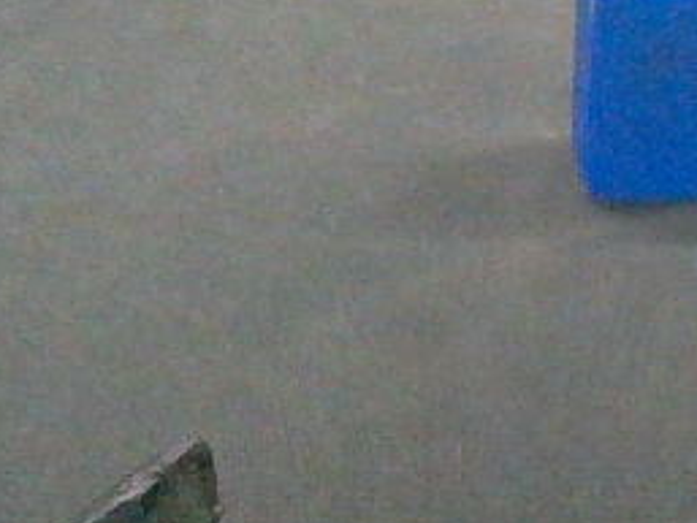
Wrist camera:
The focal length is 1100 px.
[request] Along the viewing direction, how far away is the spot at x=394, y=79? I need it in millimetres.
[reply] 442 millimetres.
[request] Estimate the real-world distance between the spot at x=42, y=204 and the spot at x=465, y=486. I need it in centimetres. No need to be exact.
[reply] Looks like 19 centimetres.
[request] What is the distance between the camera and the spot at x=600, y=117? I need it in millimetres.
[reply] Around 329 millimetres.
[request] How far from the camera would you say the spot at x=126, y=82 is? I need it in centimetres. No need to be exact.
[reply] Somewhere near 45 centimetres.
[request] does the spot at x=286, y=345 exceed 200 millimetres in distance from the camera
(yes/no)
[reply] Yes.
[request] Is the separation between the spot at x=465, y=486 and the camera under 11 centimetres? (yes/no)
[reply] No.
